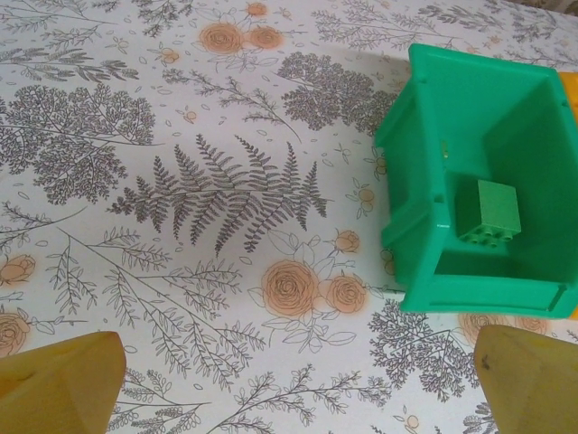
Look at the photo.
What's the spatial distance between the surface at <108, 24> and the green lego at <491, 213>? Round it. 14 inches
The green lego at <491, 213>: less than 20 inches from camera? Yes
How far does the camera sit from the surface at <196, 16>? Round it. 13 inches
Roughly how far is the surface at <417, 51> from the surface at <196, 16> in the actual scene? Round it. 8 inches
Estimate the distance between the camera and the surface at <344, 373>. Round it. 9 inches
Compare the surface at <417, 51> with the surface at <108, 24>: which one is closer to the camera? The surface at <417, 51>
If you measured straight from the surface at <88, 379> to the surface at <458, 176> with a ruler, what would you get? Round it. 12 inches
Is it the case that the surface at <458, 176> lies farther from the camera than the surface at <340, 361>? Yes
